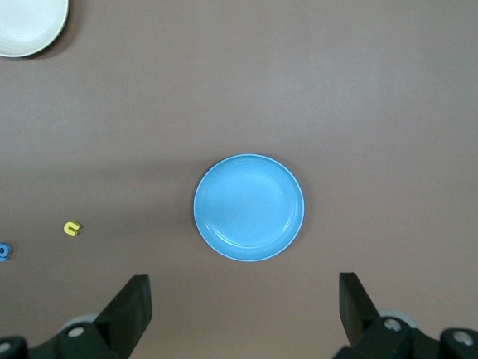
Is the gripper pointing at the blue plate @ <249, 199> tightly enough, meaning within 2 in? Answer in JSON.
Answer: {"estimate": false}
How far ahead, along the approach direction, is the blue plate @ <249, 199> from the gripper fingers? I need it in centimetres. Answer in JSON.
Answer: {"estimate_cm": 42.3}
